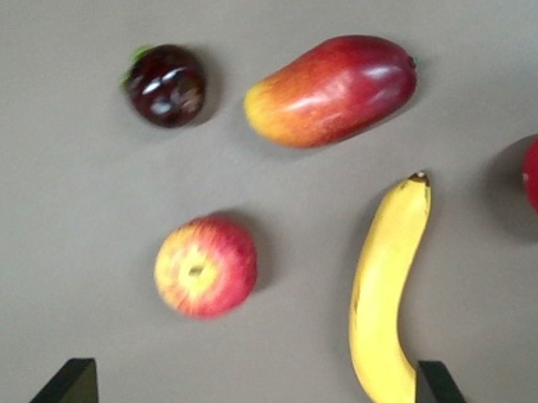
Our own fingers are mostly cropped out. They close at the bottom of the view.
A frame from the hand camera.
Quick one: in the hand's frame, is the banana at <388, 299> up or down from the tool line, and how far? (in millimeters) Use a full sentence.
In the gripper's own frame, the vertical correction needed to align with the banana at <388, 299> is 40 mm down.
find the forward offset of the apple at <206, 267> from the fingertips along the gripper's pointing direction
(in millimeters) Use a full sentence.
In the pointing direction, the distance still to close between the jaws and the apple at <206, 267> is 210 mm.
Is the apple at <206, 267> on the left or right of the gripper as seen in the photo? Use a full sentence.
Aligning the TCP with the apple at <206, 267> requires a shift to the left.
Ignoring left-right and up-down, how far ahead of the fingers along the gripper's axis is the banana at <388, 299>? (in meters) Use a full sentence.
The gripper's remaining advance to be level with the banana at <388, 299> is 0.222 m.
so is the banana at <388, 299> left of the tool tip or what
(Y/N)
N
